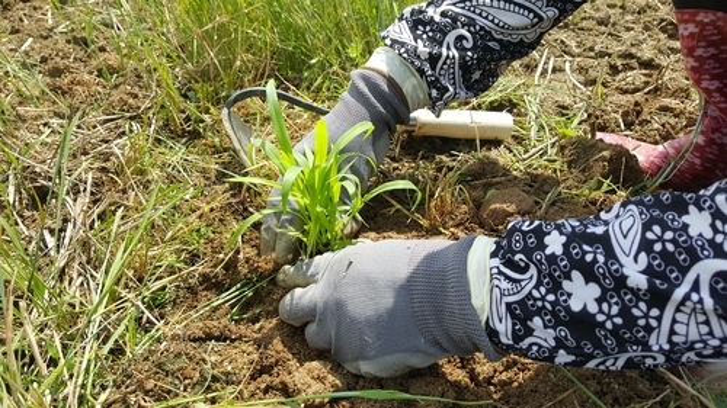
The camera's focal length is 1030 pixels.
What's the minimum gripper opening that fits around the gray knit glove cuff seen at (x=447, y=299)? In millimetres, please.
approximately 98 millimetres
What's the spatial distance between the corn seedling seen at (x=314, y=183) and the gray knit glove cuff seen at (x=447, y=299)? In millimetres, please.
approximately 159 millimetres
Does the corn seedling surpass 200 millimetres in width?
nope
